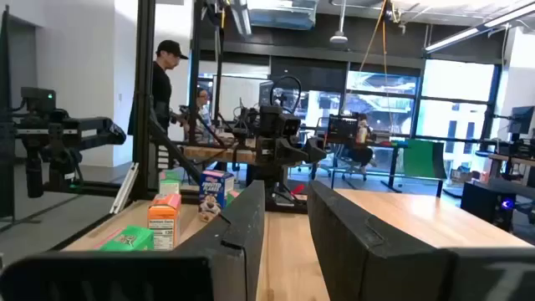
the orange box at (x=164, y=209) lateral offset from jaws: left: 16.6cm
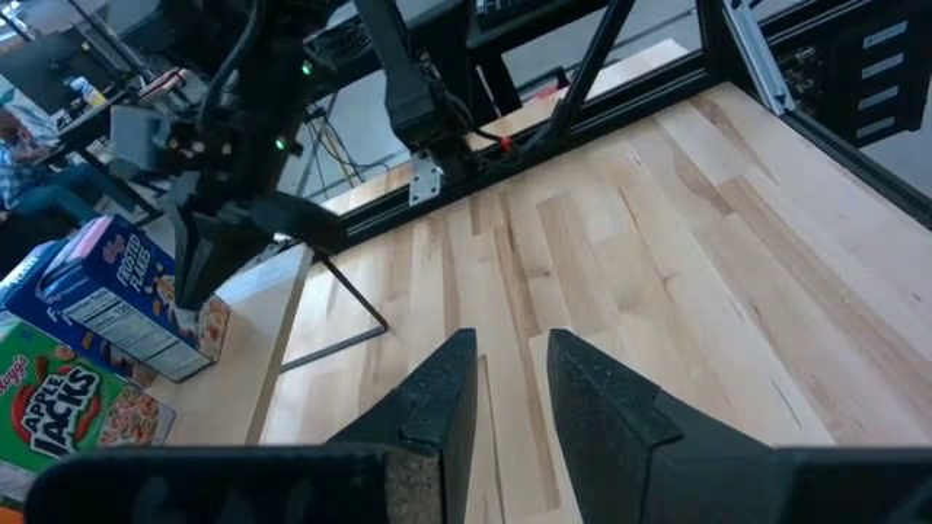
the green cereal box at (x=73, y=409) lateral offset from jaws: left: 26.0cm
